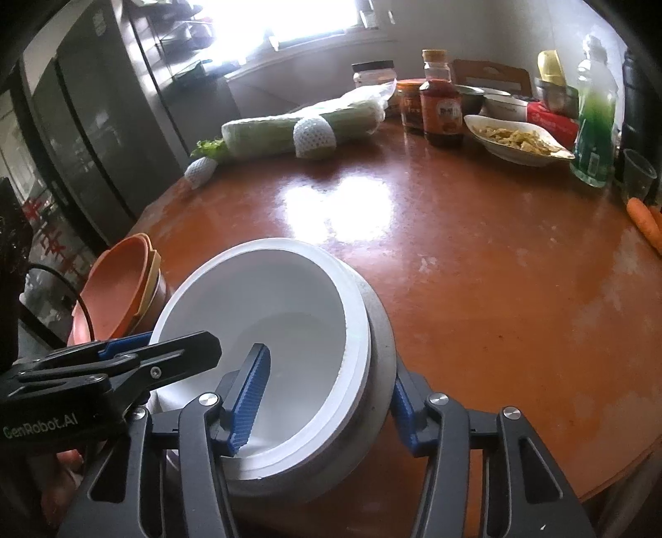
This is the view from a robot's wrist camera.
Input: The surface at <428, 178>: how much farther than the surface at <482, 267>?
Output: 3.7 inches
Input: Of the surface at <529, 315> and the surface at <384, 464>, which one is farther from the camera?
Output: the surface at <529, 315>
Input: how far away is the surface at <286, 393> from the camera in this shot
Output: 5.0 inches
Input: Camera distance of the surface at <224, 409>?
Output: 2.8 inches
